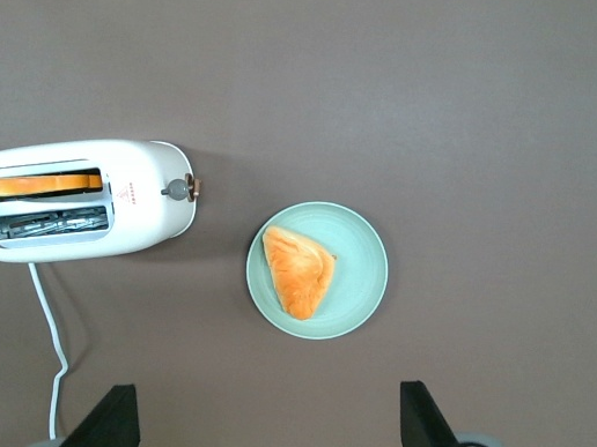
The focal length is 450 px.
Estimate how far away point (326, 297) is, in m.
0.651
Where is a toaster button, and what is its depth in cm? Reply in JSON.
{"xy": [176, 190], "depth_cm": 50.1}
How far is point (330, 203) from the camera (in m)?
0.625
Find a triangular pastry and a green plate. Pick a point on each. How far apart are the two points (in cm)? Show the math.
Triangular pastry: pixel (299, 273), depth ≈ 60.4 cm
Green plate: pixel (359, 277), depth ≈ 64.7 cm
Gap in the image plane ≈ 8.8 cm
Depth gap = 64.7 - 60.4 = 4.3 cm
Total distance = sqrt(gap in the image plane^2 + depth gap^2) = sqrt(8.8^2 + 4.3^2) = 9.8 cm
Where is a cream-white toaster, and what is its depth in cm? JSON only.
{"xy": [140, 209], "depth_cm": 48.4}
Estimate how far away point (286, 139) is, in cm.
63.0
